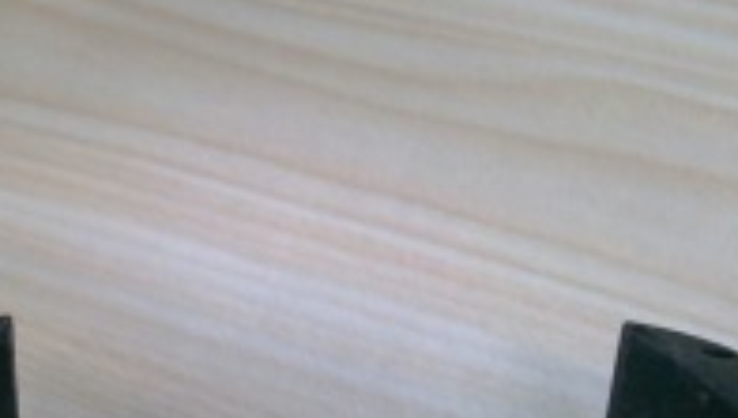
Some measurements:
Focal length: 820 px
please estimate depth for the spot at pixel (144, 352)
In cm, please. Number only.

11.8

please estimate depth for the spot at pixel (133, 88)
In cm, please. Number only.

14.9

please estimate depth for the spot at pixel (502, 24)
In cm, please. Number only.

16.8

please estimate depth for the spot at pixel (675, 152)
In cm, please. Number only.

15.2

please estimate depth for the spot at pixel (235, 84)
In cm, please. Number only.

15.2

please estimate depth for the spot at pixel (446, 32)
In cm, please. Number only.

16.5

